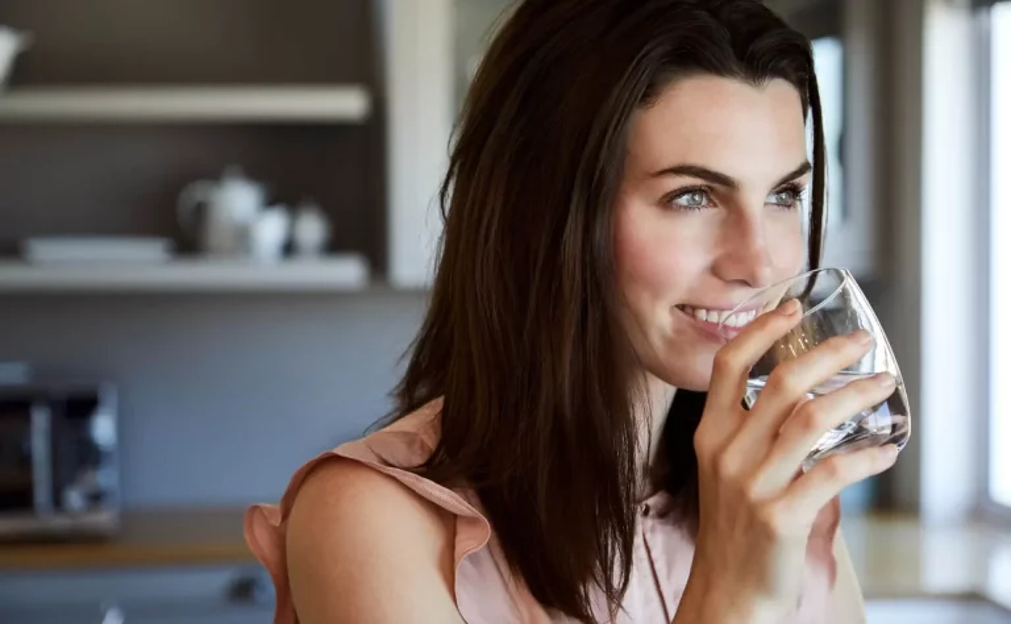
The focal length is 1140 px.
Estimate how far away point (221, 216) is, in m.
2.545
